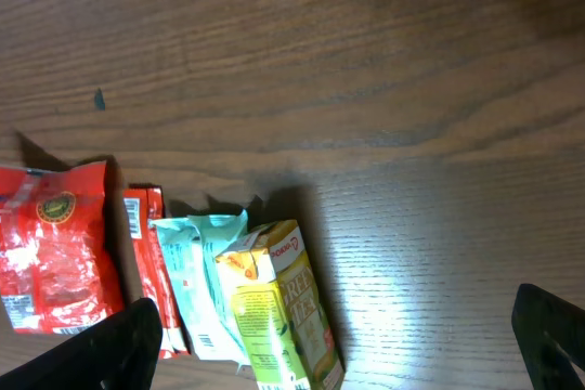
1. Sharing only one half of the picture, left or right, which half would mostly leave out the package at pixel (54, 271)?
right
2. Suppose the camera faces due south. Is the package on the west or east side of the pale green packet at pixel (216, 339)?
east
3. Suppose a haze effect is added that grows stronger toward the top of the picture; which of the package or the pale green packet at pixel (216, 339) looks hazier?
the package
